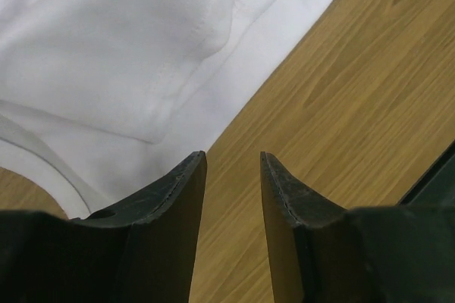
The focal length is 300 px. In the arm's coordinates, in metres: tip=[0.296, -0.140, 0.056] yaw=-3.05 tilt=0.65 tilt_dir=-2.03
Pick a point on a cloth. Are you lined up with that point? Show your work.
Cloth: at (138, 45)
Going straight down, the gripper lands at: (208, 129)
Gap right in the image ~ -0.036 m
Gap up in the image ~ 0.054 m
Image right, in the arm's axes = (cos(yaw), sin(yaw)) = (cos(-3.05), sin(-3.05)) = (-0.996, -0.091)
Image up, in the arm's axes = (-sin(yaw), cos(yaw)) = (0.091, -0.996)
Move = gap right * image right + gap up * image up = -0.036 * (-0.996, -0.091) + 0.054 * (0.091, -0.996) = (0.041, -0.051) m
Goal = tip + move = (0.296, -0.140) + (0.041, -0.051) = (0.337, -0.191) m
Distance to move = sqrt(0.041**2 + (-0.051)**2) = 0.065 m
Lined up (within 0.02 m)? 0.065 >= 0.02, so no
